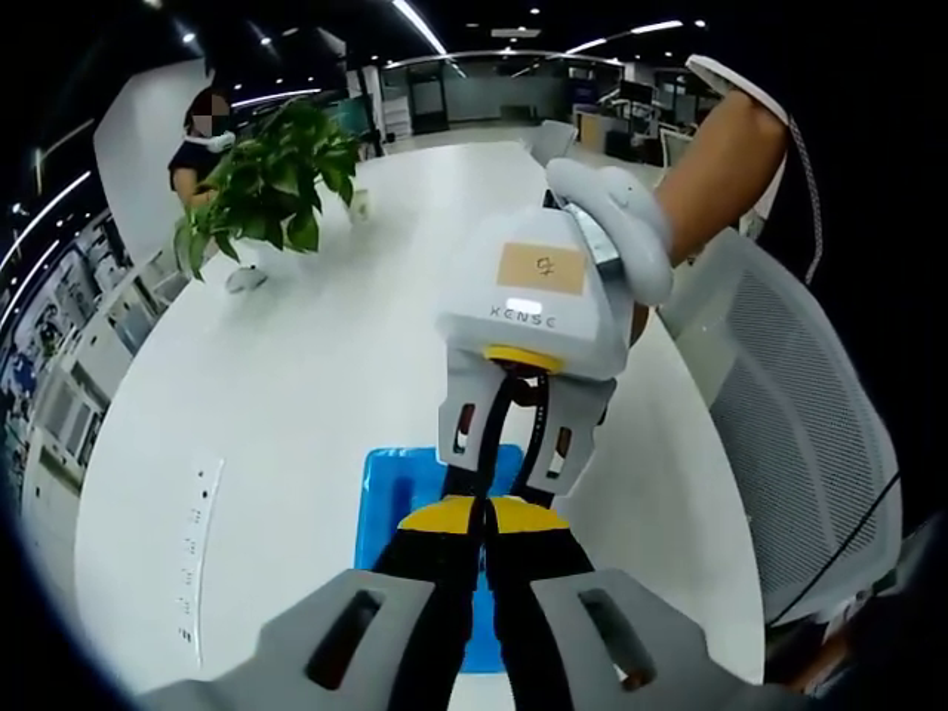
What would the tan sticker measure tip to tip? Approximately 24 mm
